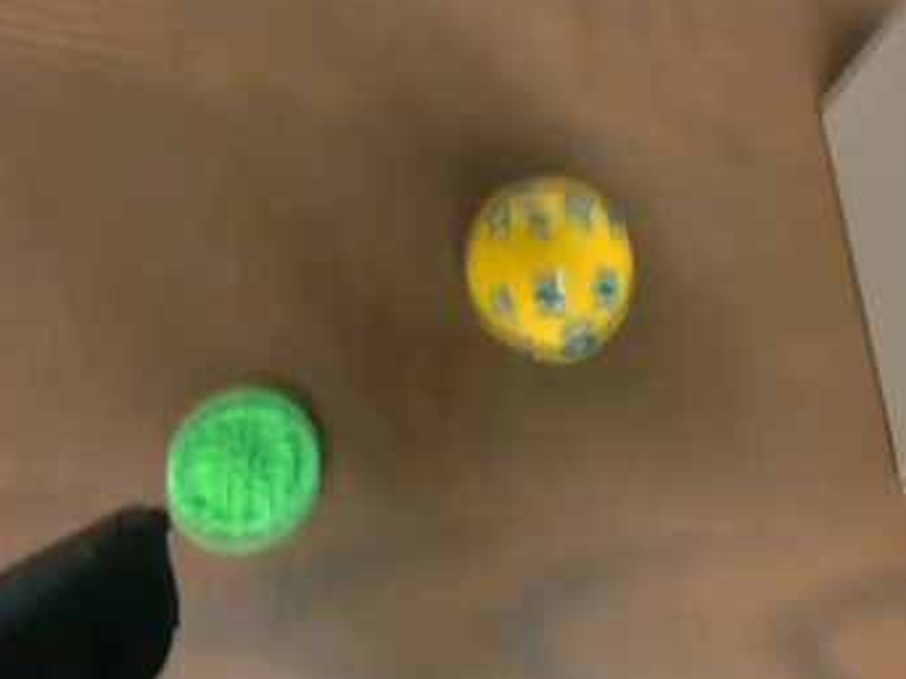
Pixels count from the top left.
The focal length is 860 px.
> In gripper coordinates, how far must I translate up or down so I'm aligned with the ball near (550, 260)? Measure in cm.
down: 6.6
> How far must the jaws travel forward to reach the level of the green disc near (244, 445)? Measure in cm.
17.1
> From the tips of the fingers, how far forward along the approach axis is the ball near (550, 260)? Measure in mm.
206
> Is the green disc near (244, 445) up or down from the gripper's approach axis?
down
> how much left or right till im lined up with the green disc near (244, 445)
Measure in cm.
left: 11.5
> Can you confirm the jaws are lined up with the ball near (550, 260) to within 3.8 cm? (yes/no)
No
